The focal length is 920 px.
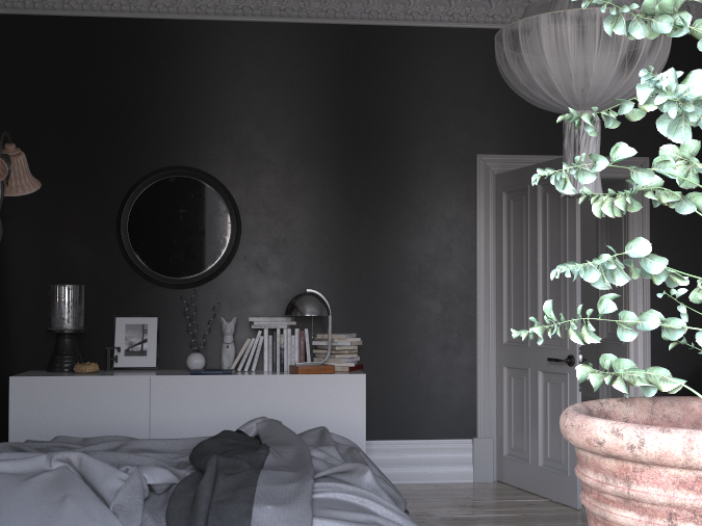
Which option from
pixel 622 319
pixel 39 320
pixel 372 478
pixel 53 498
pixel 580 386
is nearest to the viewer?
pixel 622 319

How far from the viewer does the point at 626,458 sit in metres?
0.94

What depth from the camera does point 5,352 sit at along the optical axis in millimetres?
6778

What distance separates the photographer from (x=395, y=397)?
7050 mm

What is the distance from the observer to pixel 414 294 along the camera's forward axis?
7100mm

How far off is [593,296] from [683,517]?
1232 centimetres

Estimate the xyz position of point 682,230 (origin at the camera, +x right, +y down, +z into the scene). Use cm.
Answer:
(264, -26, 733)

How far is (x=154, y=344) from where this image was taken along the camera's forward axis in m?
6.82

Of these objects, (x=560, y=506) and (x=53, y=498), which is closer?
(x=53, y=498)

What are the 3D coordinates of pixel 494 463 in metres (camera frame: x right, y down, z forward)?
(1.11, 1.55, 7.10)

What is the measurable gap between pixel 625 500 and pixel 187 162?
6.28 m

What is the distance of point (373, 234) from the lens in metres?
7.09

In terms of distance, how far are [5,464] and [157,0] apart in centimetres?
448

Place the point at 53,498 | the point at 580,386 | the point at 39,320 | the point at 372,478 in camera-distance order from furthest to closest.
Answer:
1. the point at 39,320
2. the point at 580,386
3. the point at 372,478
4. the point at 53,498

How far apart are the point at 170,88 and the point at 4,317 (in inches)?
82.5

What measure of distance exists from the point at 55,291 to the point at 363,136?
2.55 m

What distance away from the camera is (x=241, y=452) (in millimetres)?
3747

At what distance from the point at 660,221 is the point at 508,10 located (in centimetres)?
205

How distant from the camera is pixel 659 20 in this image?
3.59 feet

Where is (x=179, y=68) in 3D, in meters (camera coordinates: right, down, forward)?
(-1.30, -1.47, 7.00)

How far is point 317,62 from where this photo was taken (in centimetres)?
710

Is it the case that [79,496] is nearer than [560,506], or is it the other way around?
[79,496]

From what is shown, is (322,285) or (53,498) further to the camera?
(322,285)
